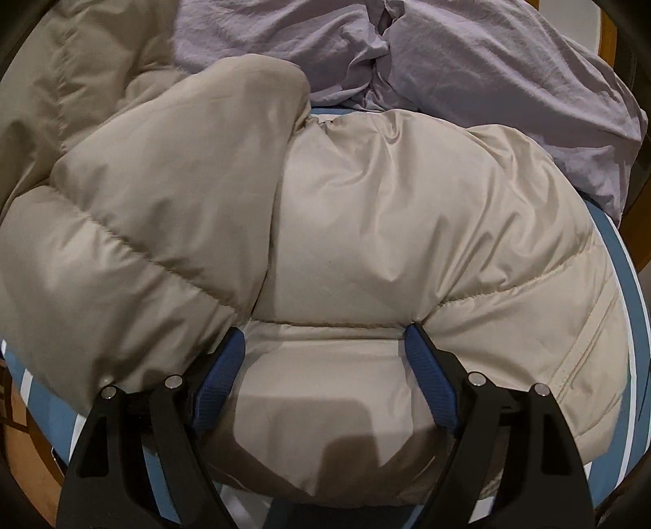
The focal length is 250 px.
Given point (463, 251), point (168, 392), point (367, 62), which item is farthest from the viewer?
point (367, 62)

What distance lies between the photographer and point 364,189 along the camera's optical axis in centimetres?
10.2

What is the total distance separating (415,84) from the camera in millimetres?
280

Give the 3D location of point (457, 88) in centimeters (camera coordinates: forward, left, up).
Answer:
(25.0, -18.6, 24.7)

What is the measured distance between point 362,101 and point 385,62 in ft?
0.264

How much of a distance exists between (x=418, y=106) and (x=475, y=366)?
1.221 feet

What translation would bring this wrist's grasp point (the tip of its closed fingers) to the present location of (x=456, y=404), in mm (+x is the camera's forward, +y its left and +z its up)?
(-68, -40, -7)

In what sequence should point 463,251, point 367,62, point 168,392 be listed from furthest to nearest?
point 367,62, point 463,251, point 168,392

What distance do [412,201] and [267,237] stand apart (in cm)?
6.4

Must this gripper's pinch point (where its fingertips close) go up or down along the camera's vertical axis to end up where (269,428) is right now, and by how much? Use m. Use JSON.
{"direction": "down", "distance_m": 0.026}

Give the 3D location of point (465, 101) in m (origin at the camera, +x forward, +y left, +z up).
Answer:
(0.260, -0.201, 0.232)

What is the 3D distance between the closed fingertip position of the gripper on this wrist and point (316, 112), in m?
0.338

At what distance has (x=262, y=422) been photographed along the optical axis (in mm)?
80

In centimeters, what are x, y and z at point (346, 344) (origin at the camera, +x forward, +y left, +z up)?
(11.1, -1.0, -3.7)

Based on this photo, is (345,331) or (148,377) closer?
(148,377)

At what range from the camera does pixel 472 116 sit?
0.895 ft

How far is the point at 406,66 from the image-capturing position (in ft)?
0.876

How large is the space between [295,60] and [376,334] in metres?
0.386

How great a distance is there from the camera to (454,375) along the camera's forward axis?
0.072 meters

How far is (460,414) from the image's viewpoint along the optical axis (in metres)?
0.059

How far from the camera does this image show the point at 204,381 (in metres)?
0.069

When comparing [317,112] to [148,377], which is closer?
[148,377]

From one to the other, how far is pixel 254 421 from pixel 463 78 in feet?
1.359

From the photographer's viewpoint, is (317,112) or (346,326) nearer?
(346,326)

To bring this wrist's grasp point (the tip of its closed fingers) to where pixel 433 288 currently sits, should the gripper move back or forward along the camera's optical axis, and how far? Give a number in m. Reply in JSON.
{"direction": "back", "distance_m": 0.028}

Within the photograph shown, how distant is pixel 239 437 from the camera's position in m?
0.075

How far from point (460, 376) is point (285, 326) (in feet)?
0.263
